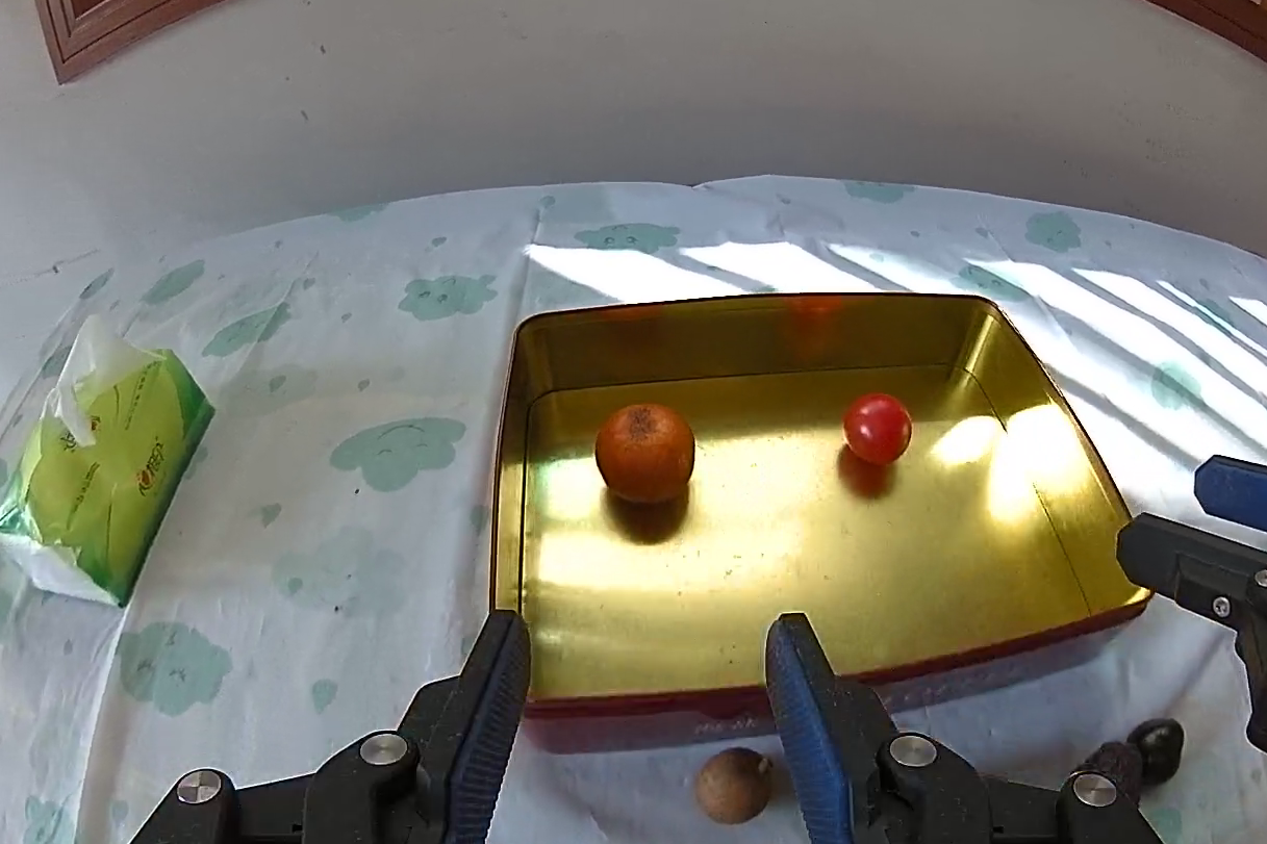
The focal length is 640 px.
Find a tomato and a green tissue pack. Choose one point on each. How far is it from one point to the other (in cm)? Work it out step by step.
Tomato: pixel (876, 425), depth: about 26.4 cm
Green tissue pack: pixel (123, 419), depth: about 25.5 cm
Gap in the image plane: about 37.5 cm
Depth gap = 26.4 - 25.5 = 0.9 cm
Total distance = sqrt(gap in the image plane^2 + depth gap^2) = sqrt(37.5^2 + 0.9^2) = 37.5 cm
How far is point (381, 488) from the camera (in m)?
0.28
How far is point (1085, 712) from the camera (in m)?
0.20
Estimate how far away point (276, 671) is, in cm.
22.0
